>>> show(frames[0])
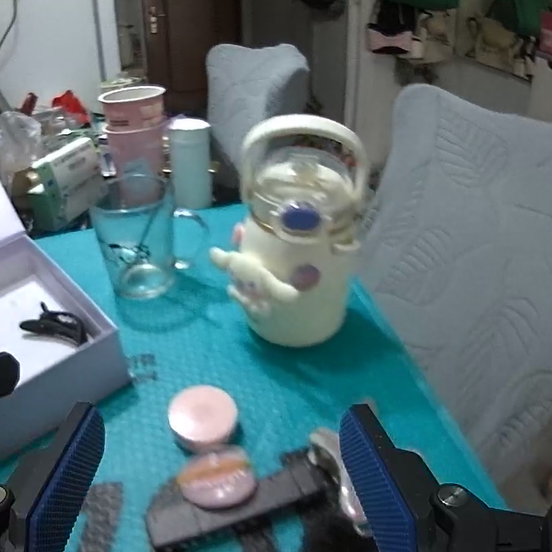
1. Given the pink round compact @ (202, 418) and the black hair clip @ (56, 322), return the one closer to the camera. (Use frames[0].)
The pink round compact.
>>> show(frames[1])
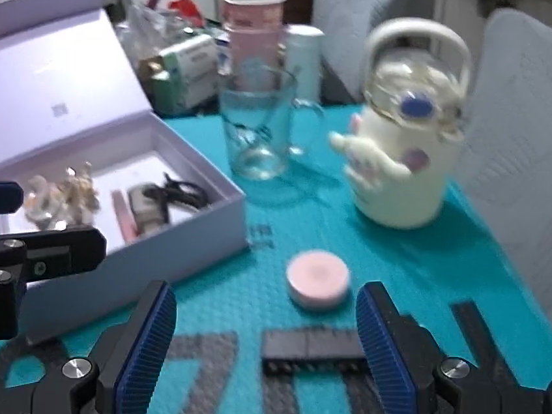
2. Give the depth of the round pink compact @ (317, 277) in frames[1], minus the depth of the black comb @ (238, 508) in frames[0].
2.7 inches.
